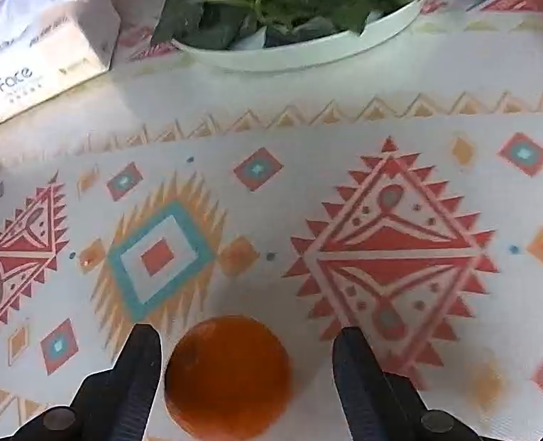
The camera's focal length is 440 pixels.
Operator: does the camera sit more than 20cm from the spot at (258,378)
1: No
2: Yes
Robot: 1: No
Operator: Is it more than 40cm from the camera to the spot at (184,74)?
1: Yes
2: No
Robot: 2: No
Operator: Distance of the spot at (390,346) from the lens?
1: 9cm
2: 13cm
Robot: 2: 13cm
